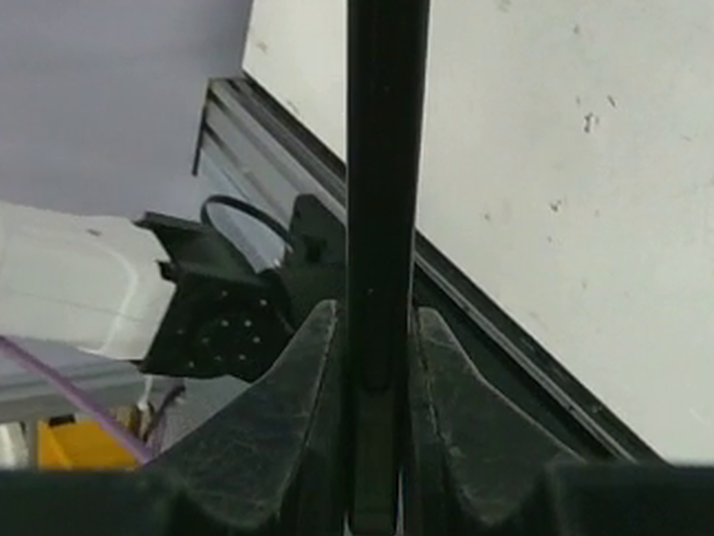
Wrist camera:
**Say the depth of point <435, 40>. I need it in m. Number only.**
0.471

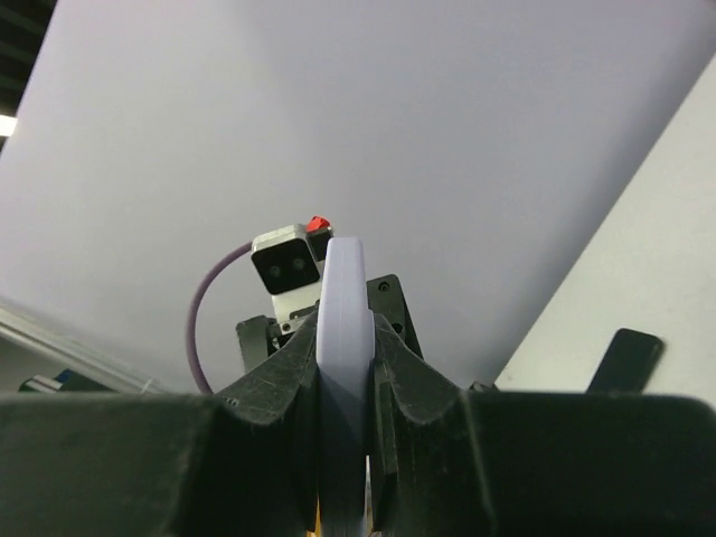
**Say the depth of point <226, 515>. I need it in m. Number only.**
0.039

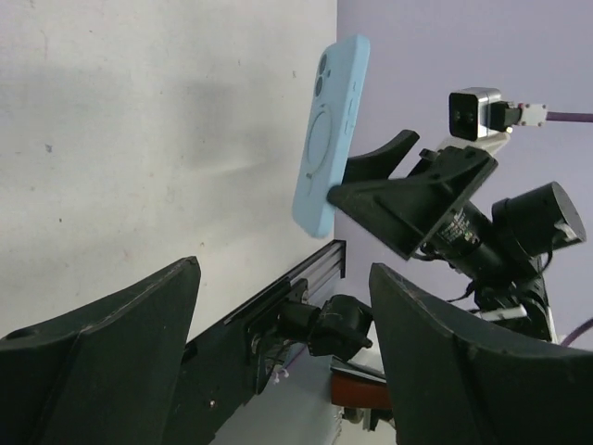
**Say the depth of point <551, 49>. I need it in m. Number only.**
0.610

